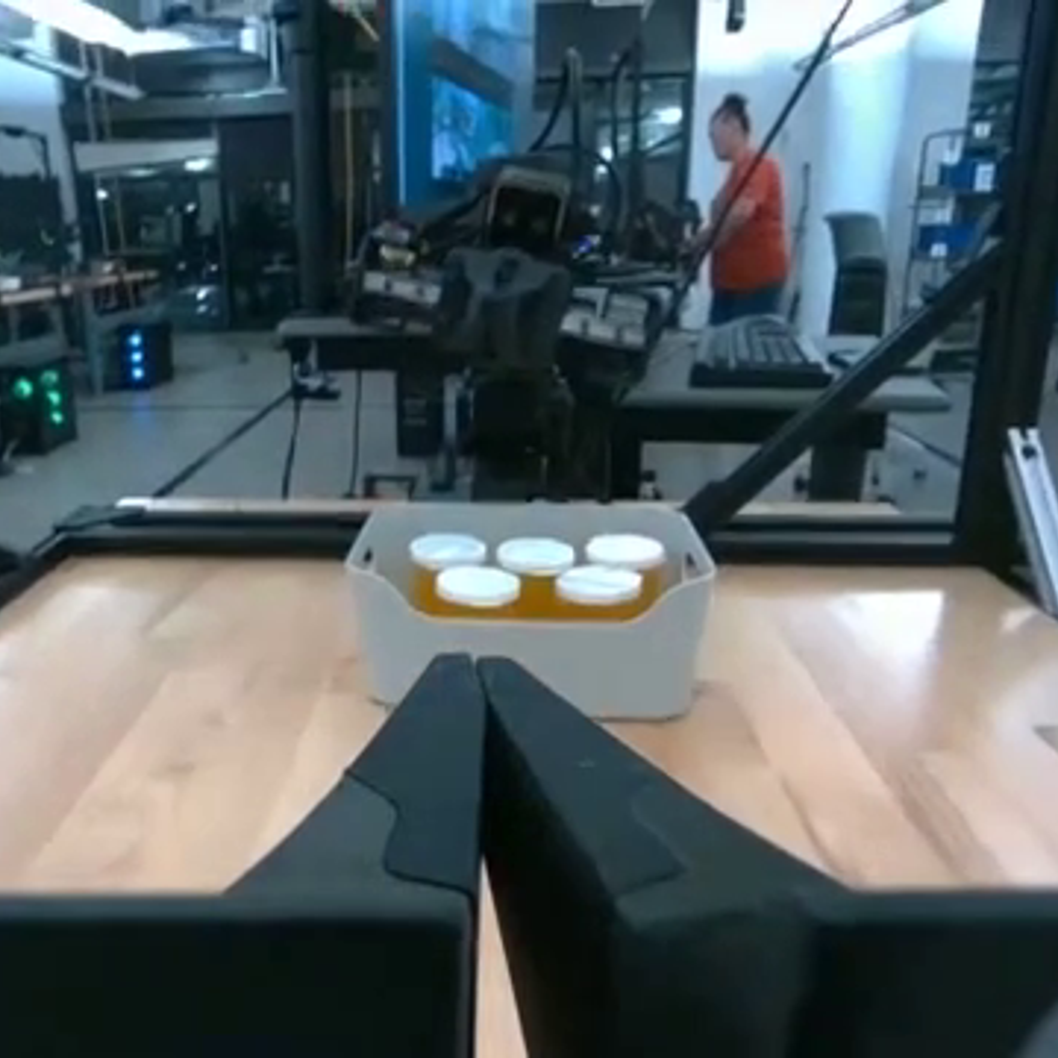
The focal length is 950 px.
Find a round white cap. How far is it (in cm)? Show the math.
Location: (474, 586)
Edge pixels: (436, 587), (518, 587)
Size in the image = 518 - 436 = 82 px
Physical size: about 4.4 cm
Depth = focal length * physical size / size in the image = 950 * 4.4 / 82 = 51.0 cm
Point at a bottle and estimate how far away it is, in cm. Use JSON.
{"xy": [533, 556], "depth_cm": 55.0}
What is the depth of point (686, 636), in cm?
48.4
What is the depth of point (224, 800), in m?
0.441
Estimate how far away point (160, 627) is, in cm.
63.9
